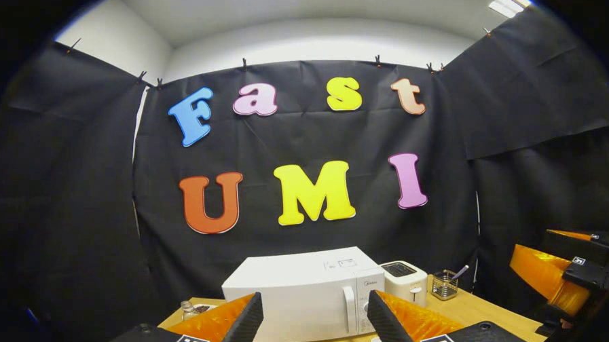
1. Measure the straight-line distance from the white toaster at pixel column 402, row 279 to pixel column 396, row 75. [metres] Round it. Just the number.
1.25
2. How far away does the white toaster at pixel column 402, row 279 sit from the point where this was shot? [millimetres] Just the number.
511
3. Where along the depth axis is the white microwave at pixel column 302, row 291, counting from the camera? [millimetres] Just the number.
423
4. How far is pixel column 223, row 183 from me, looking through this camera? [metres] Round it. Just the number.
0.94
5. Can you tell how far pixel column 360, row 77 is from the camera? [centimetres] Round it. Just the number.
113
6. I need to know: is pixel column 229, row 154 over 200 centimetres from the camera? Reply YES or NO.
NO.
